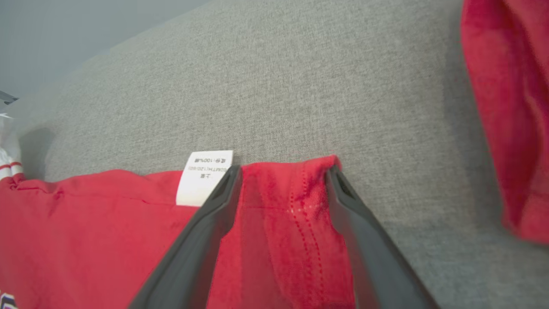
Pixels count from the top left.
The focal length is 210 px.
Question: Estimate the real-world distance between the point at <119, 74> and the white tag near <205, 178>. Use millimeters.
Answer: 177 millimeters

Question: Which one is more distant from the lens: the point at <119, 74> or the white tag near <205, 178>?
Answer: The point at <119, 74>

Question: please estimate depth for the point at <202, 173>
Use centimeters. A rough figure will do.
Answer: 11 centimeters

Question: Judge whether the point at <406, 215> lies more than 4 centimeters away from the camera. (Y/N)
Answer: Y

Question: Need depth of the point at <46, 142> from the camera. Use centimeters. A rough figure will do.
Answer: 21 centimeters

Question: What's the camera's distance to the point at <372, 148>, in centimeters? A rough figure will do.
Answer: 10 centimeters

